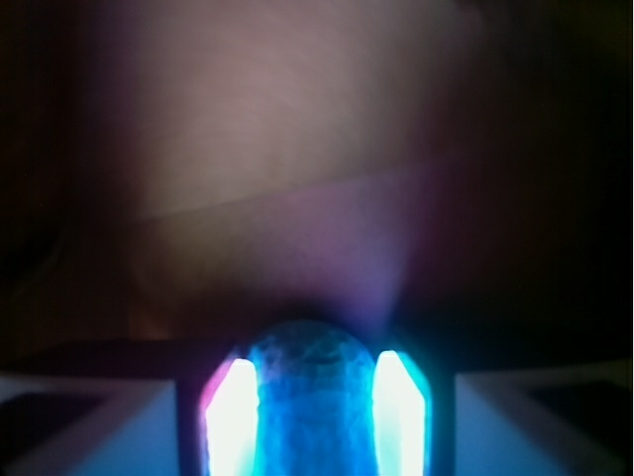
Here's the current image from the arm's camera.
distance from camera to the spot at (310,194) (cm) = 8.4
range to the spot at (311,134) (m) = 0.081
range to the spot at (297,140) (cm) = 8.1
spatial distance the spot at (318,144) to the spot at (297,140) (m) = 0.005
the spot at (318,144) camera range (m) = 0.081
